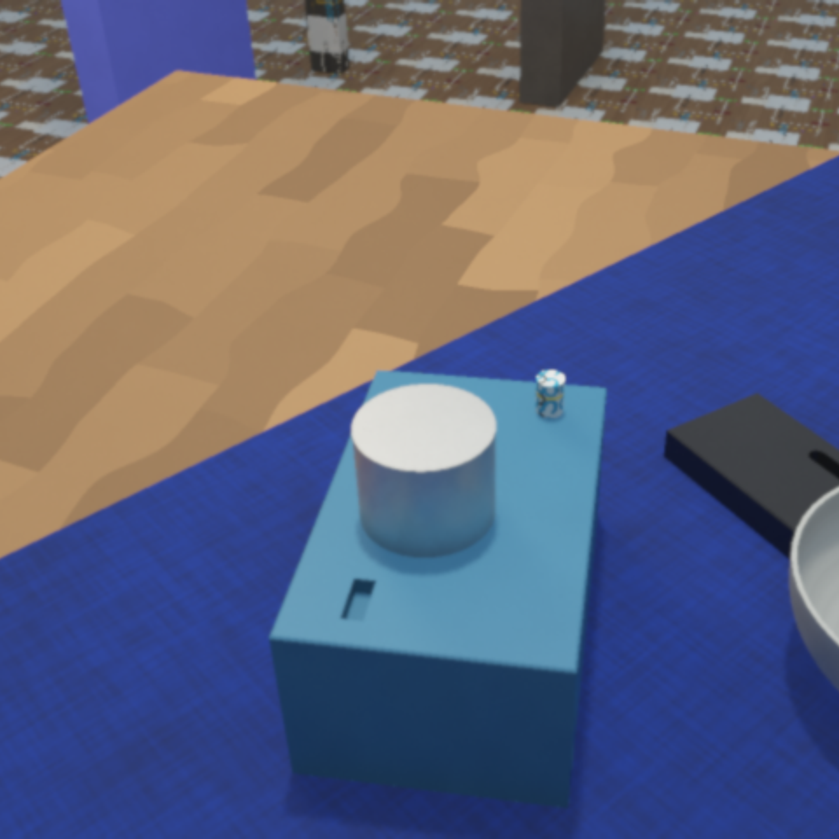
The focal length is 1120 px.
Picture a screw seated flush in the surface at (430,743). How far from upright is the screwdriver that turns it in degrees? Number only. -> 90
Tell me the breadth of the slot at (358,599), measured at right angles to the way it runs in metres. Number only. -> 0.005
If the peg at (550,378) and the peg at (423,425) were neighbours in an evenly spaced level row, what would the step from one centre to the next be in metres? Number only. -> 0.052
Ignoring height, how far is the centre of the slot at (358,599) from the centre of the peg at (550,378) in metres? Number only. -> 0.084
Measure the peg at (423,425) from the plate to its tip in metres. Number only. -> 0.026
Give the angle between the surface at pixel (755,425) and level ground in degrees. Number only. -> 0
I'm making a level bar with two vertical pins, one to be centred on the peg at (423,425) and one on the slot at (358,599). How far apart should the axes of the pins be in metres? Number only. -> 0.033
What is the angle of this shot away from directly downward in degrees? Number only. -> 54
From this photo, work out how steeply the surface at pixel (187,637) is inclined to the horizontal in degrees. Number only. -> 0
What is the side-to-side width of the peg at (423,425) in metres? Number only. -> 0.033
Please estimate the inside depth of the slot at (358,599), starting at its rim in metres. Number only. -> 0.005
